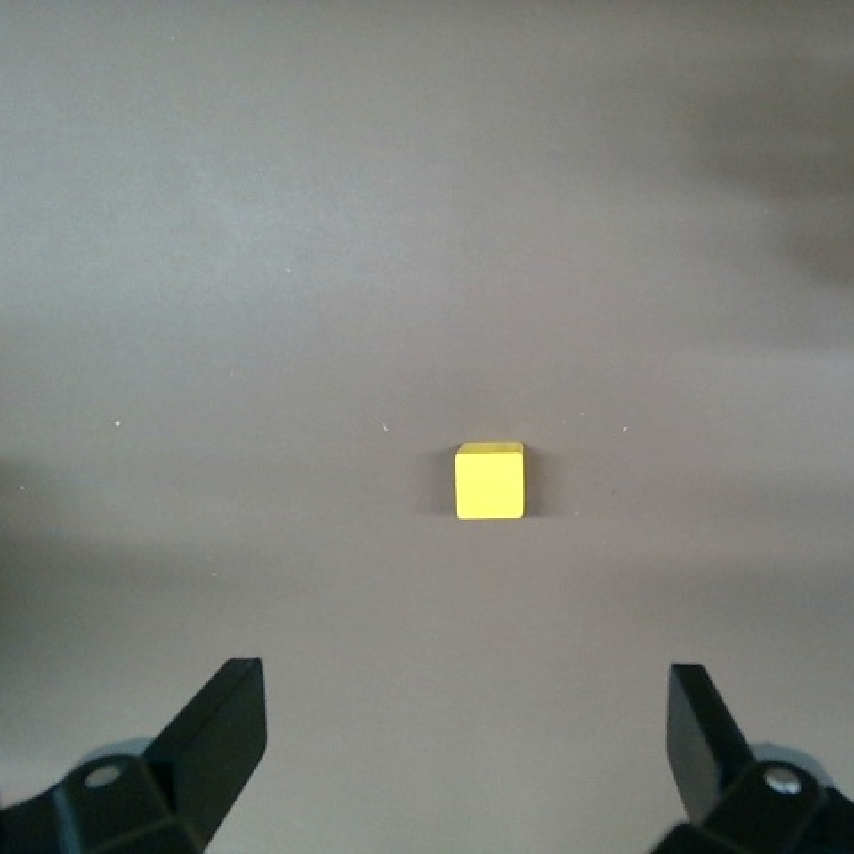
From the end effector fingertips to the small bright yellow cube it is 34.7 centimetres.
